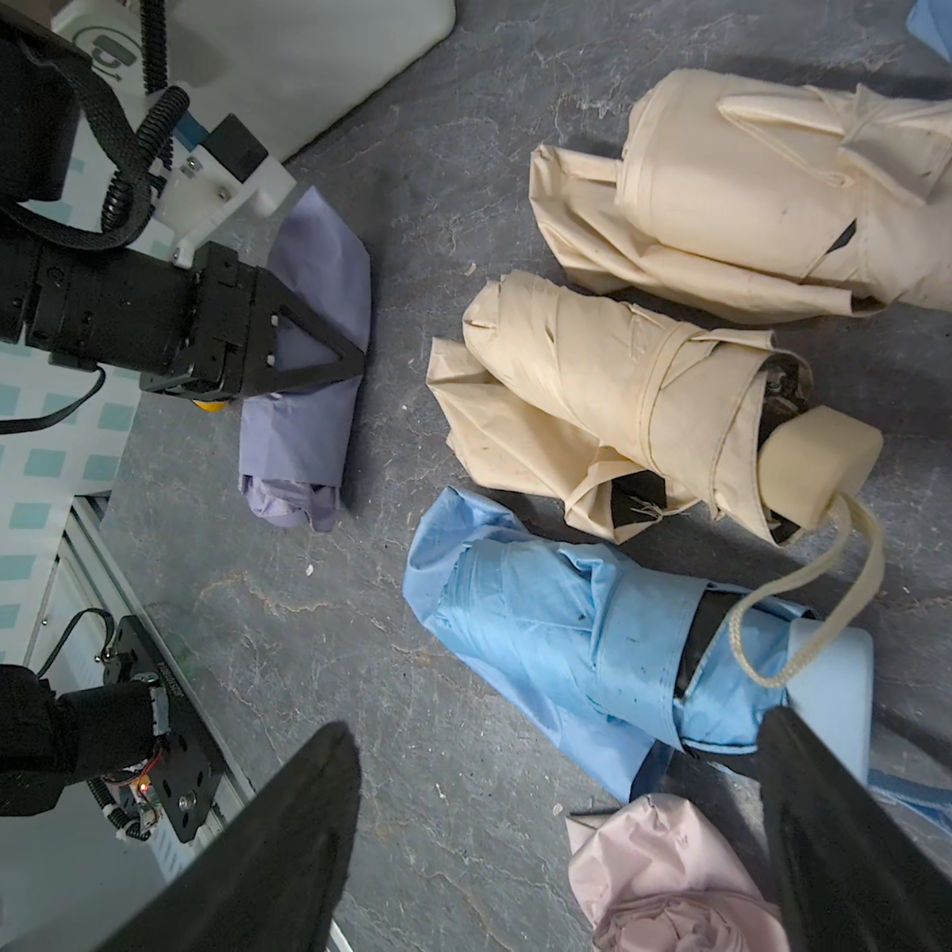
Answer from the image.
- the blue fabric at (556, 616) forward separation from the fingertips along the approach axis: 10.0 cm.
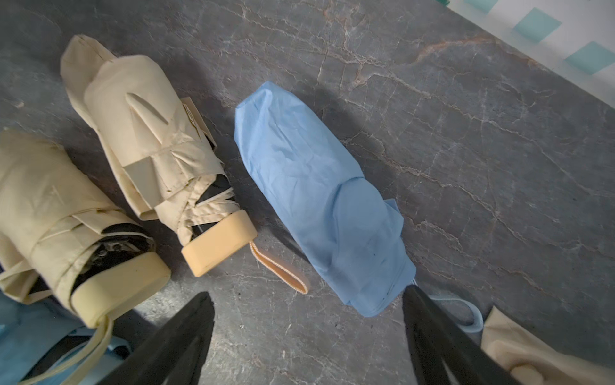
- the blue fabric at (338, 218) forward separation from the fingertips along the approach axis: 6.2 cm.
